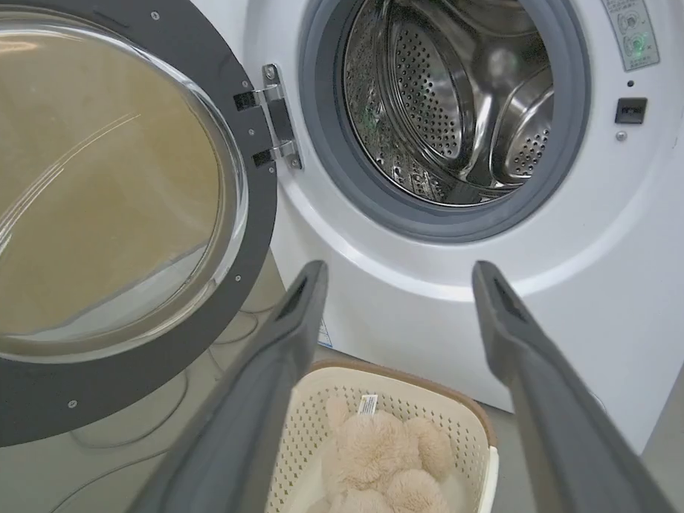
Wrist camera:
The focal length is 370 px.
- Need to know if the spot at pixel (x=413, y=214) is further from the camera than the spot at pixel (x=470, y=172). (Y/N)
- N
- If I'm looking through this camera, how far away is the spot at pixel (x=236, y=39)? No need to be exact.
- I'd say 47 centimeters.
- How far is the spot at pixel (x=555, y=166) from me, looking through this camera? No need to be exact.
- The spot at pixel (x=555, y=166) sits about 34 centimeters away.
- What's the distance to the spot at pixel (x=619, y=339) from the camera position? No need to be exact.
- The depth is 37 centimeters.
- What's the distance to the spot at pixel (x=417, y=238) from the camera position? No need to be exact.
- About 49 centimeters.
